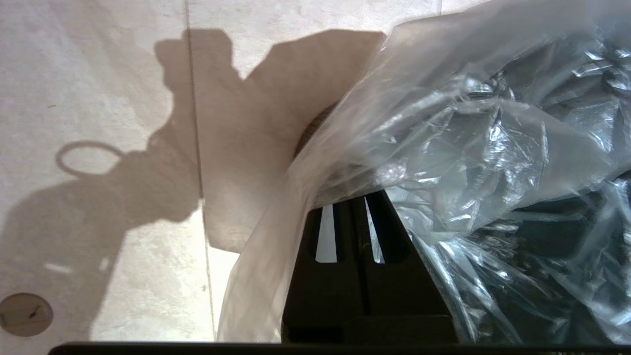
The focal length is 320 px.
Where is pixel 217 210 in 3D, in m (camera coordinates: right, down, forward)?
(-0.126, 0.038, 0.427)

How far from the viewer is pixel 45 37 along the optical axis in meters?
0.358

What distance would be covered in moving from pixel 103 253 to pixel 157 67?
0.246 meters

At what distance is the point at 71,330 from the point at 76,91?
30.9 cm

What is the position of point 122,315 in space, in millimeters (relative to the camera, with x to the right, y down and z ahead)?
(-256, 180, 431)

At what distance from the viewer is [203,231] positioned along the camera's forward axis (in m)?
0.428

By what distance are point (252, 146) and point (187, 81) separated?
0.110 m

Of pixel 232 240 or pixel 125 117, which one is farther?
pixel 232 240

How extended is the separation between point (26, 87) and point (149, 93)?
12.9 centimetres

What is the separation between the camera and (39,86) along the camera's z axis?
1.202ft

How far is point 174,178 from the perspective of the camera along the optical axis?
410mm

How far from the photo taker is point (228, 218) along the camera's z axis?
0.431m

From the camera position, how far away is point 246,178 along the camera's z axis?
0.425 meters

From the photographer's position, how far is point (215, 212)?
1.399 ft

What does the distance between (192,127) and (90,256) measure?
0.692 ft

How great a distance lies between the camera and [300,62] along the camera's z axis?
407 mm

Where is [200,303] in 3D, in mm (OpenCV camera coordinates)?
(-157, 170, 447)

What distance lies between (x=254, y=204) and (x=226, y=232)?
0.176 ft

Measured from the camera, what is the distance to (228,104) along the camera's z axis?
15.88 inches
